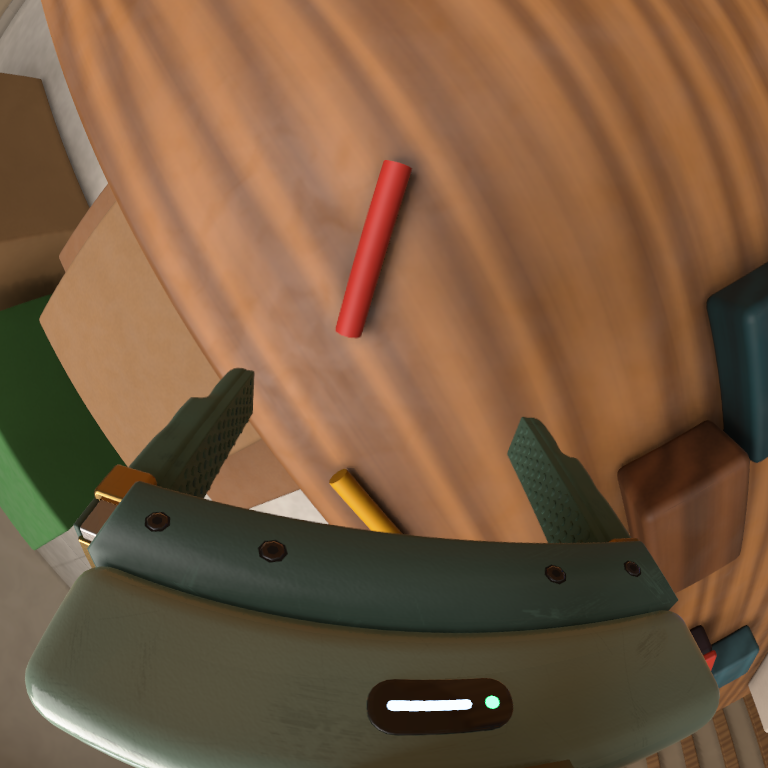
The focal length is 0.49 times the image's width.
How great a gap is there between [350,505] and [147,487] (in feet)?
0.702

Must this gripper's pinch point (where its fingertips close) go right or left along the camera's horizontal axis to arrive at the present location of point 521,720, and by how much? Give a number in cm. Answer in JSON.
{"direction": "right", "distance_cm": 1.6}

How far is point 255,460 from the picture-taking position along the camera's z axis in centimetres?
90.4

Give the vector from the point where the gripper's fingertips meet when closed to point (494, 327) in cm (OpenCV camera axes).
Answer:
(6.3, -4.6, 6.1)

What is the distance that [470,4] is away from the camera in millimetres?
136

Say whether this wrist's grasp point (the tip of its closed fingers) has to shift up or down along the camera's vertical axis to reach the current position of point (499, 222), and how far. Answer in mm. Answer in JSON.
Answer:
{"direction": "up", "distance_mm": 102}

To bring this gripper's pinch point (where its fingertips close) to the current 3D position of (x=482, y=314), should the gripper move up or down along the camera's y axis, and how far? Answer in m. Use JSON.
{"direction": "up", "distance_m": 0.053}

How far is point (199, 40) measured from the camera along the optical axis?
0.158m

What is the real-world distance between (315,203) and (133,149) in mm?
156

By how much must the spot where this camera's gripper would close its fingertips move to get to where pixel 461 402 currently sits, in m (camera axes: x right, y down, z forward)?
(0.047, -0.001, 0.082)

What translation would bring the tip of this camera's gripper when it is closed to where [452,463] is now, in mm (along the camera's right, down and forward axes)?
(45, 42, 100)

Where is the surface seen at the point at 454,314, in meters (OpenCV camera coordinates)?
(0.041, -0.040, 0.214)

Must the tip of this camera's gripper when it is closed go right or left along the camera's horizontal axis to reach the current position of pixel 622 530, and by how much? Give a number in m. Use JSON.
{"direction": "right", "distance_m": 0.069}

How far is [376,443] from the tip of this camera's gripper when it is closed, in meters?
0.106

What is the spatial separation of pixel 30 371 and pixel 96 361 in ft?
1.810

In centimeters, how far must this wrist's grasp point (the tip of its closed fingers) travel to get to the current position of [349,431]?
10.6

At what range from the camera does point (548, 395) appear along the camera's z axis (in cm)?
22.4

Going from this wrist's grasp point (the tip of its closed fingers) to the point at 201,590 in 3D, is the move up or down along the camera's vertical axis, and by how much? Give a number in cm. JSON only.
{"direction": "down", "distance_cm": 1.7}

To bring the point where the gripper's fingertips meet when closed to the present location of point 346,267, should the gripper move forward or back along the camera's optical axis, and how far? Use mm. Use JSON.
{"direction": "forward", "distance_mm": 60}

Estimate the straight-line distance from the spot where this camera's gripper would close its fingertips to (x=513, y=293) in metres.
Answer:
0.110
